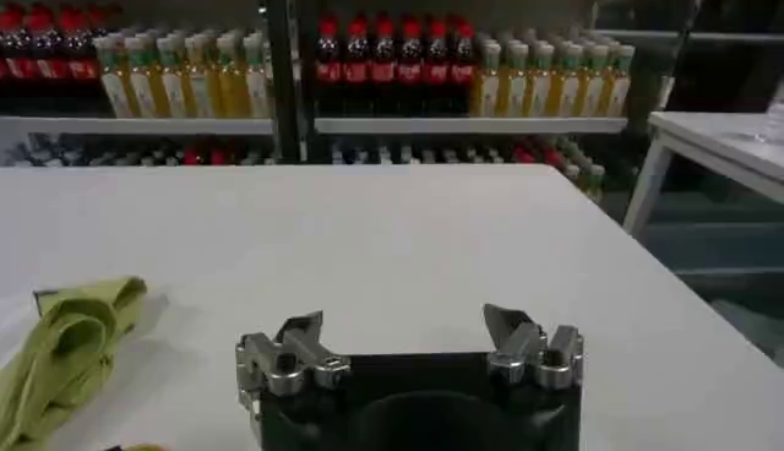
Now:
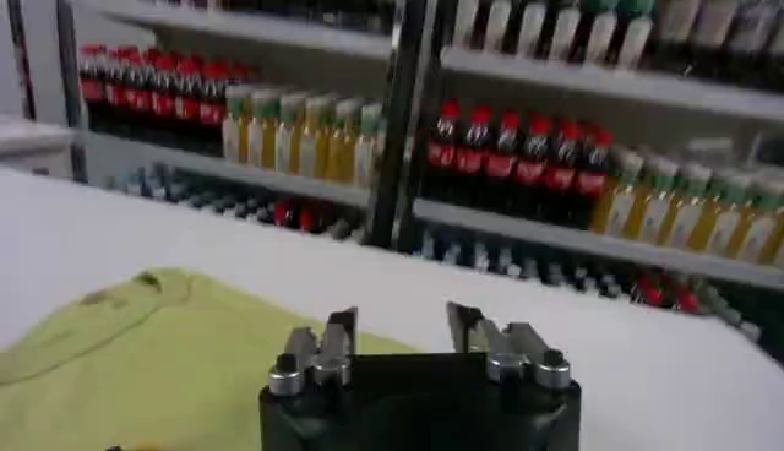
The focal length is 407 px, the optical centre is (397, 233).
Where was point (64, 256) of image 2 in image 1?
[31, 235]
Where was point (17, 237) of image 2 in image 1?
out of view
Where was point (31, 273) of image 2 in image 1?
[13, 251]
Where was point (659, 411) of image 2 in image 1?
[476, 232]
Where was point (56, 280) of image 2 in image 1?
[38, 250]
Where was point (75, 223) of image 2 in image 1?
[21, 212]
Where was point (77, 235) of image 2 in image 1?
[30, 220]
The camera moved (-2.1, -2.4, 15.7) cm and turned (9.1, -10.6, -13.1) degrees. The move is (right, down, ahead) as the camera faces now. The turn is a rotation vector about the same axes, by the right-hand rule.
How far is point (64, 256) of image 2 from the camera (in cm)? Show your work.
Match in image 1: (31, 235)
Lens distortion: small
With the camera's turn undone = (31, 235) rotated by (-9.1, 10.6, 13.1) degrees = (150, 230)
Parallax in x = 150 - 64 = 86 px
Pixels from centre = 150 - 397 = -247 px
Depth = (focal length * move right - pixels from centre * move ahead) / parallax = (407 * (-2.1) - (-247) * 15.7) / 86 = (-854.7 - (-3877.9)) / 86 = 3023.2 / 86 = 35.2 cm
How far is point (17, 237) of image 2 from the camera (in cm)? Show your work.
Match in image 1: out of view, so can't triangulate
Depth: about 37.4 cm
